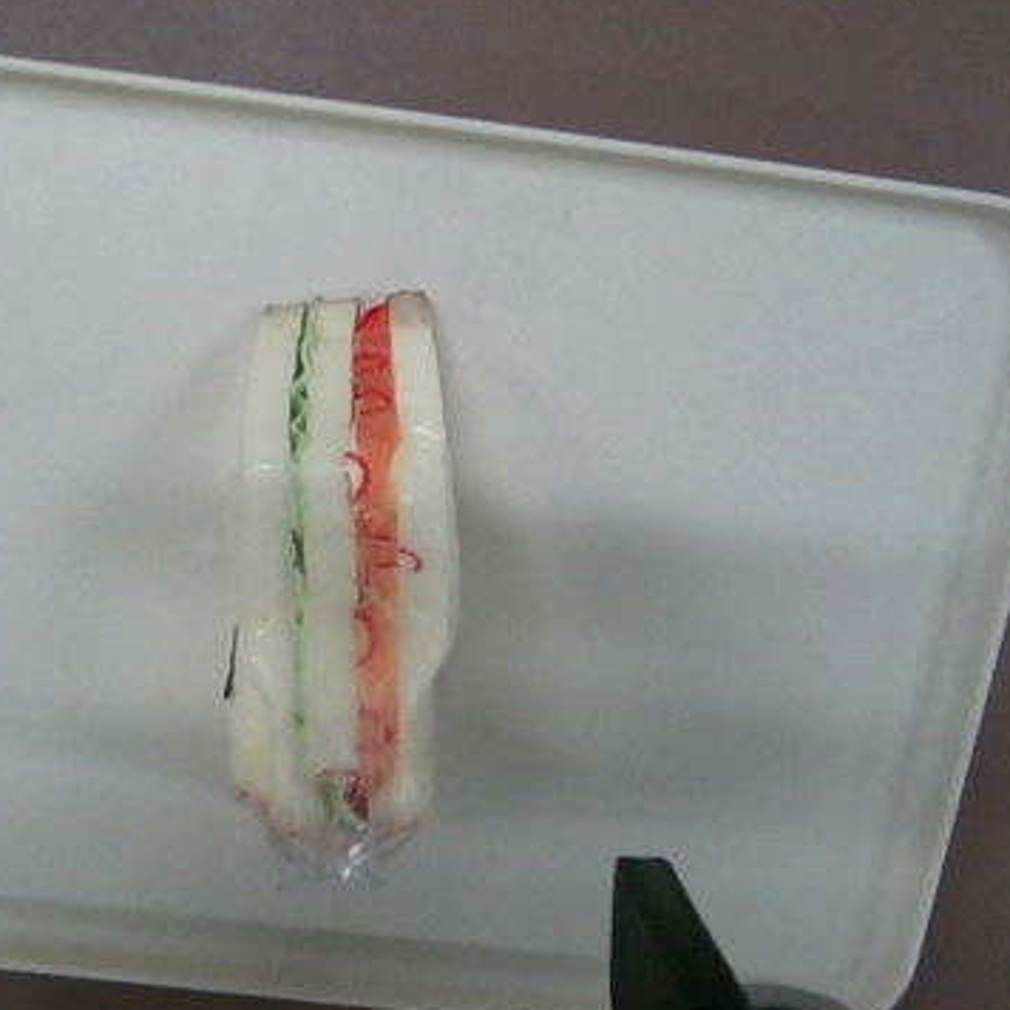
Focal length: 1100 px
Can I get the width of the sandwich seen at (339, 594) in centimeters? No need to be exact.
About 5 cm.

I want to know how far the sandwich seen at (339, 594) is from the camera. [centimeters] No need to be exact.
About 24 cm.

